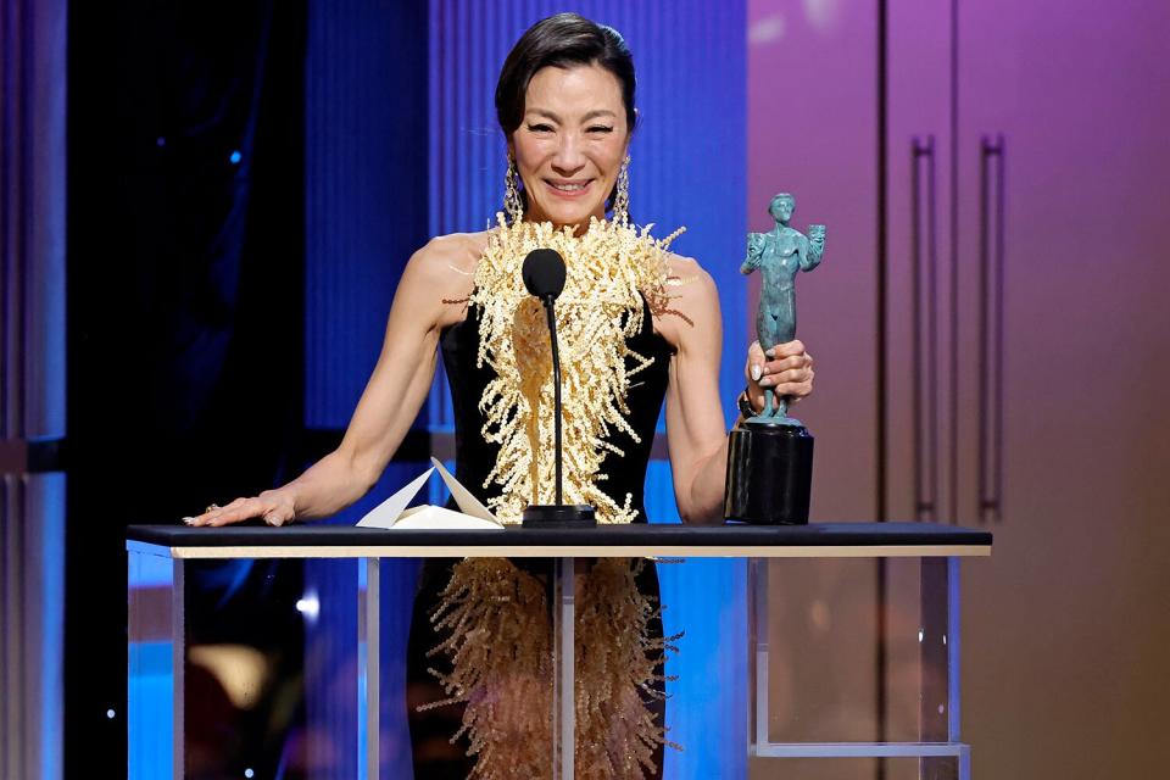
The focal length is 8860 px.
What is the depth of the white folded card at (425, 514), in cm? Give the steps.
Opposite edges: (355, 526), (502, 526)
True size across the view ~ 17.1 cm
Size in pixels = 502 - 355 = 147 px
Distance from the camera = focal length * true size / size in pixels = 8860 * 17.1 / 147 = 1030.7 cm
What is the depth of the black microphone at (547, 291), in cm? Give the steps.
Opposite edges: (555, 249), (559, 527)
True size across the view ~ 32.8 cm
Size in pixels = sqrt((559 - 555)**2 + (527 - 249)**2) = 278 px
Distance from the camera = focal length * true size / size in pixels = 8860 * 32.8 / 278 = 1045.4 cm
